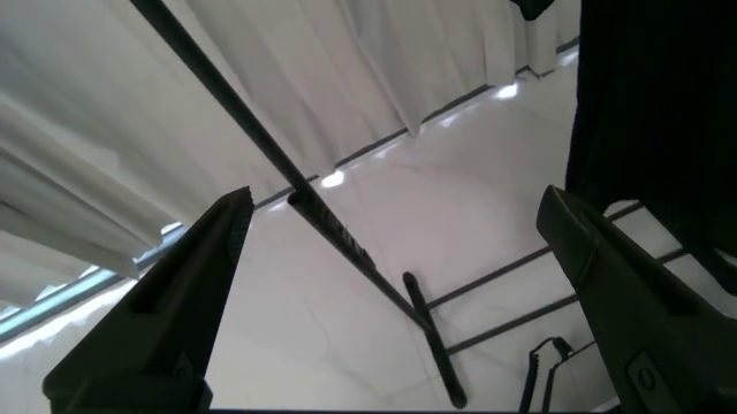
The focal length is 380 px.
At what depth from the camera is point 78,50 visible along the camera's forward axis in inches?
40.97

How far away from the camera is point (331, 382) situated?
1.154 m

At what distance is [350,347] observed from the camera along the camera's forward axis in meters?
1.190

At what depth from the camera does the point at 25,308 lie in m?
1.735

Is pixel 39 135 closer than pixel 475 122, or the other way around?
pixel 39 135

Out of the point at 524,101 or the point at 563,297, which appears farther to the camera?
the point at 524,101

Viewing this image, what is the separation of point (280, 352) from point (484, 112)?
1192 mm

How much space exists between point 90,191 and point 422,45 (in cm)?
133.6

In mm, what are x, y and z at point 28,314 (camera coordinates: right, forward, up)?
(-1631, 1773, -504)

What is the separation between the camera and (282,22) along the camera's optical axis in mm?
1164

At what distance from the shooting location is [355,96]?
1447 mm

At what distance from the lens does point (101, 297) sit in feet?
5.758

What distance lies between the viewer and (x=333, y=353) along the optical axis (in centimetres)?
120.1

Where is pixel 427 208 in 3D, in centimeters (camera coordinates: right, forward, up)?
(22.1, 136.3, 0.4)

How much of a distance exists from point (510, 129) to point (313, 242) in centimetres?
86.9

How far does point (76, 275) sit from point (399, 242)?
150.4 cm

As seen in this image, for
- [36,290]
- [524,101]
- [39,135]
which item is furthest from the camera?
[36,290]

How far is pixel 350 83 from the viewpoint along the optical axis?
55.07 inches

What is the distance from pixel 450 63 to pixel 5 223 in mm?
1632

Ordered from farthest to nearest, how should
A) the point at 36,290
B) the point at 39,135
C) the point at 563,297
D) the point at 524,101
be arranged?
the point at 36,290 > the point at 524,101 > the point at 39,135 > the point at 563,297

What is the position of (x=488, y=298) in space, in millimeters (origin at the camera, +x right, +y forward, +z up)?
(361, 1109, -264)

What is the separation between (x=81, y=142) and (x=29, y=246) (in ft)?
2.256

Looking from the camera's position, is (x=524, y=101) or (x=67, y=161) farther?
(x=524, y=101)
